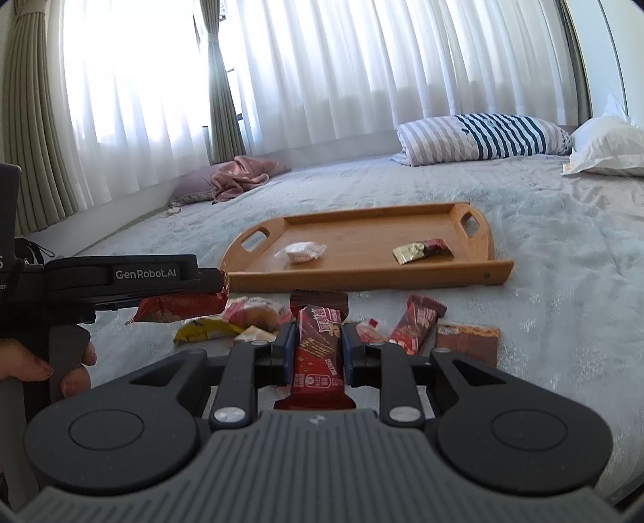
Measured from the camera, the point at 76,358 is one hundred twenty-five millimetres away.
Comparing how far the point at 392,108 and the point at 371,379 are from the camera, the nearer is the point at 371,379.
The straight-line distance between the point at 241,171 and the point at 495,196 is one thousand two hundred fifty-nine millimetres.
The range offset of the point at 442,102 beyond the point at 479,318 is one thousand two hundred sixteen millimetres.
